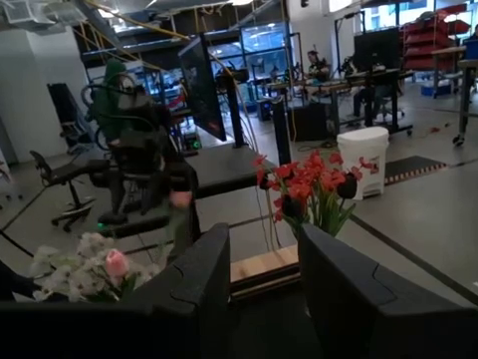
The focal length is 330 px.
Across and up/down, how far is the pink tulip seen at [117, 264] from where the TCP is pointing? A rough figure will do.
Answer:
left: 18 cm, then down: 22 cm
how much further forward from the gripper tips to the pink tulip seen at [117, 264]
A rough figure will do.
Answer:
~30 cm
